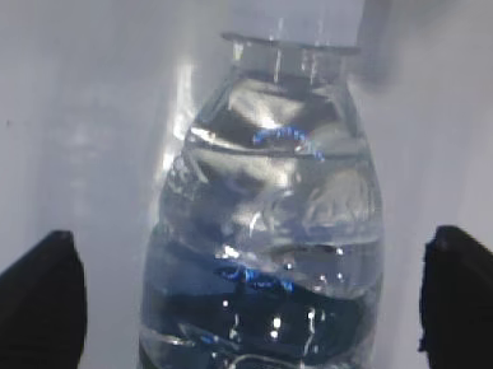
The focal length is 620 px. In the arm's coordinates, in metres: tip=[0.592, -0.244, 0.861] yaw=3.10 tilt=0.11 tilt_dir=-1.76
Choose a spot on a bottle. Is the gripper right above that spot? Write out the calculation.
Bottle: pixel (273, 216)
Going straight down, the gripper lands at: (247, 207)
Error right in the picture ≈ 0.005 m
Error up in the picture ≈ -0.003 m
Picture right, in the arm's axes = (cos(yaw), sin(yaw)) = (cos(3.10), sin(3.10)) = (-0.999, 0.042)
Picture up, in the arm's axes = (-sin(yaw), cos(yaw)) = (-0.042, -0.999)
Move = error right × picture right + error up × picture up = 0.005 × (-0.999, 0.042) + (-0.003) × (-0.042, -0.999) = (-0.005, 0.003) m
Goal = tip + move = (0.592, -0.244) + (-0.005, 0.003) = (0.587, -0.241) m
Distance to move = √((-0.005)² + 0.003²) = 0.006 m
Lined up (within 0.02 m)? 0.006 < 0.02, so yes
